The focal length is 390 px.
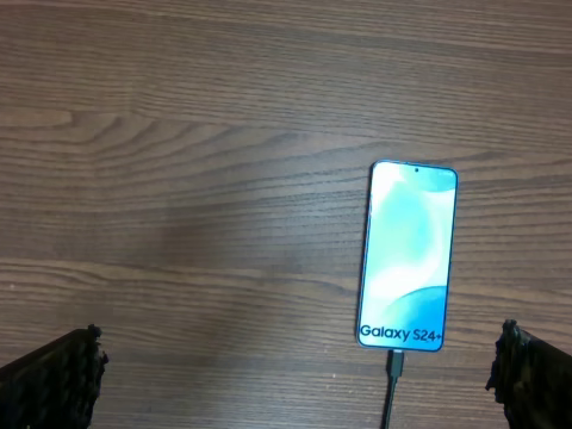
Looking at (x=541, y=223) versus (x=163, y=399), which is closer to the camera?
(x=163, y=399)

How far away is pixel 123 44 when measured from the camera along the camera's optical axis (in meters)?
0.322

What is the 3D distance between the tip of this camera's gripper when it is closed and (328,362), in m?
0.252

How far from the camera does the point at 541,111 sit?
350 mm

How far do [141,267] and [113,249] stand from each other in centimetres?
2.7

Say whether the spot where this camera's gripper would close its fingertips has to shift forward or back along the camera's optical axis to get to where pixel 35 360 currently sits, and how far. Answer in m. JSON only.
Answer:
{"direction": "back", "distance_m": 0.022}

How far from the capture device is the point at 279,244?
1.071 feet

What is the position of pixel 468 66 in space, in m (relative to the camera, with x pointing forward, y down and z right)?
(0.346, -0.133, 0.164)

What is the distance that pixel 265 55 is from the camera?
13.06 inches

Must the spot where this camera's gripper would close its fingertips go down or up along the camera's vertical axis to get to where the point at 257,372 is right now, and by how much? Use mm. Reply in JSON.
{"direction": "down", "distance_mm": 98}

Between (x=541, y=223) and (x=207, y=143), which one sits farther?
(x=541, y=223)

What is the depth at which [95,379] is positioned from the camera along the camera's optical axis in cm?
9.3

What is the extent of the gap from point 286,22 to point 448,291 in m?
0.273

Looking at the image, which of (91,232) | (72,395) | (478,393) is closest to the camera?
(72,395)

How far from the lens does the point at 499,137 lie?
1.136 feet

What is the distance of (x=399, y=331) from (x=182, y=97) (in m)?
0.268

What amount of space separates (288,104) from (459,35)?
168 mm

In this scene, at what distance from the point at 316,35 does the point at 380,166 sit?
0.127 meters

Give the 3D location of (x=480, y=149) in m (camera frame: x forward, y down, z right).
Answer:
(0.344, -0.058, 0.174)

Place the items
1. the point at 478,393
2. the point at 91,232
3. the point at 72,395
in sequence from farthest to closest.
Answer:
the point at 478,393 > the point at 91,232 > the point at 72,395

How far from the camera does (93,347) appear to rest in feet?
0.306

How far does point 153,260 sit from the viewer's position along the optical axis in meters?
0.317

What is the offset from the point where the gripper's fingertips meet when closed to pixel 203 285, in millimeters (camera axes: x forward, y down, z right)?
(225, 25, -67)

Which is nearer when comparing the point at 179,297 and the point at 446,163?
the point at 179,297

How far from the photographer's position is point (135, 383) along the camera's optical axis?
1.029 feet

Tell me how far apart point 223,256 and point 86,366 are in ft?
0.768

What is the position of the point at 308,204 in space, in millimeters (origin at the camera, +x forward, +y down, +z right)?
(330, -9, 19)
